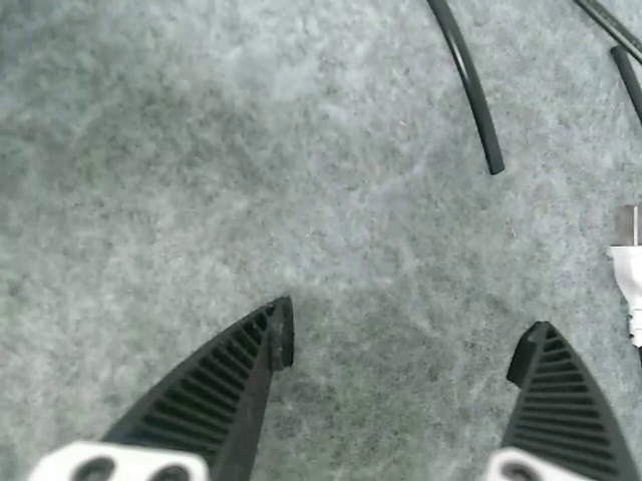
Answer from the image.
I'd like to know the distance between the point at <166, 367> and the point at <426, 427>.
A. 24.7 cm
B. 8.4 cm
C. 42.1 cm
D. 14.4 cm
B.

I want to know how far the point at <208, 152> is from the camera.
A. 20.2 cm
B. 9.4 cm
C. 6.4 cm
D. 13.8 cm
D.

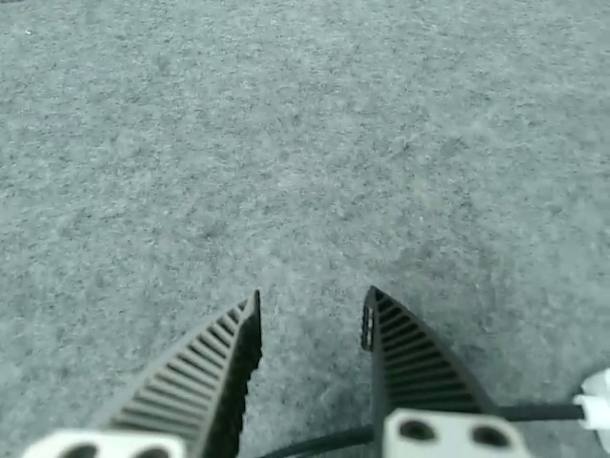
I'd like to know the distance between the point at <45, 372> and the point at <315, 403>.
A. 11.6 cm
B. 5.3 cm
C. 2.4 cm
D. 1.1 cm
A.

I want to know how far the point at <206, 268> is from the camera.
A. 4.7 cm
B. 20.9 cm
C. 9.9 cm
B.

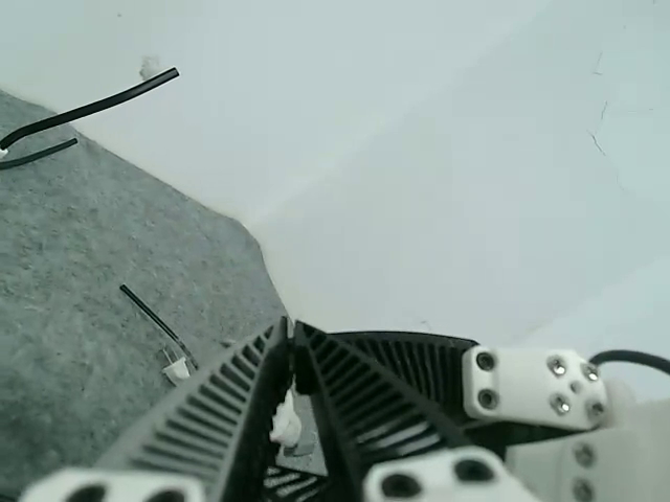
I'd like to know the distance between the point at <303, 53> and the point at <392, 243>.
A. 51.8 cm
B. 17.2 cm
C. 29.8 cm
C.

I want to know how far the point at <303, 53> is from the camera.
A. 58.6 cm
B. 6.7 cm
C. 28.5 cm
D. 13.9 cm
A.

